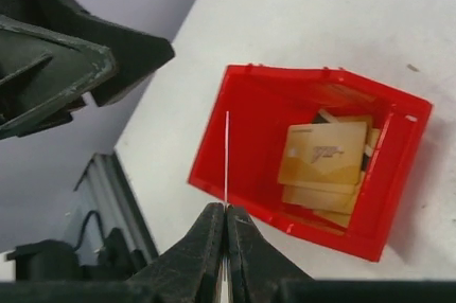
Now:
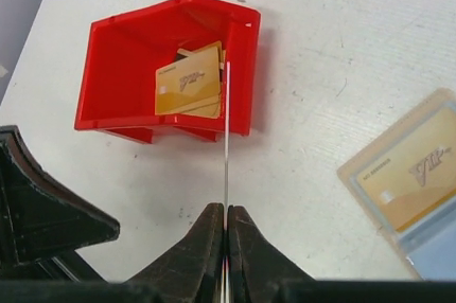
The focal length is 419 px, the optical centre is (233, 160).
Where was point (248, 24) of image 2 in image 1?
[413, 118]
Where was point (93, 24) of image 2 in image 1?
[229, 68]
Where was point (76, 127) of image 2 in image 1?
[189, 181]
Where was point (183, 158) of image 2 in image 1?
[297, 241]
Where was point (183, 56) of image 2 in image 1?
[325, 121]
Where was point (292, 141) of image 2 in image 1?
hidden
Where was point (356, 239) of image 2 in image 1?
out of view
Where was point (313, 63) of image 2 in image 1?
out of view
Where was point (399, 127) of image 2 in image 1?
out of view
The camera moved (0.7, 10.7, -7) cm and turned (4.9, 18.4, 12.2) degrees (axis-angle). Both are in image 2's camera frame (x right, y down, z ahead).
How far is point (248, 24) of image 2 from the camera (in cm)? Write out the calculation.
In image 1: (413, 118)
Lens distortion: small
With the camera's turn undone = (413, 118) rotated by (-4.9, -18.4, -12.2) degrees = (261, 135)
Parallax in y = 135 − 24 = 111 px
Pixels from centre = 135 − 160 = -25 px
Depth = (focal length × move down − pixels from centre × move ahead) / parallax = (419 × 10.7 − (-25) × (-7)) / 111 = (4483.3 − 175) / 111 = 4308.3 / 111 = 38.8 cm
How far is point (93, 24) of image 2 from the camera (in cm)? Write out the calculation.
In image 1: (229, 68)
Lens distortion: small
With the camera's turn undone = (229, 68) rotated by (-4.9, -18.4, -12.2) degrees = (74, 118)
Parallax in y = 118 − 24 = 94 px
Pixels from centre = 118 − 160 = -42 px
Depth = (focal length × move down − pixels from centre × move ahead) / parallax = (419 × 10.7 − (-42) × (-7)) / 94 = (4483.3 − 294) / 94 = 4189.3 / 94 = 44.6 cm
